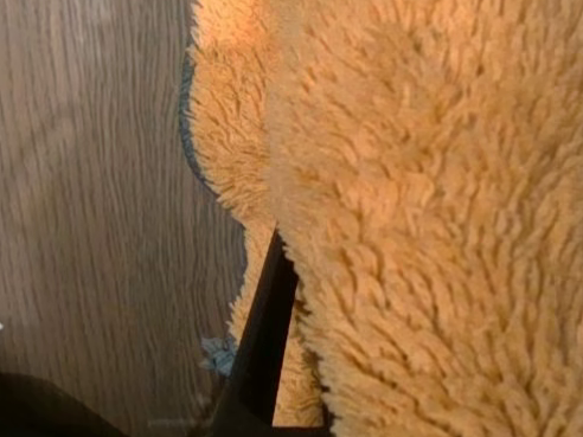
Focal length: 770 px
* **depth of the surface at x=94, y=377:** 22.1 inches
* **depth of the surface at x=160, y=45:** 17.8 inches
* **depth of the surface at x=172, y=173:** 19.2 inches
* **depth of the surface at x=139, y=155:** 19.1 inches
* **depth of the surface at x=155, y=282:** 20.6 inches
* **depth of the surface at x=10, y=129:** 19.2 inches
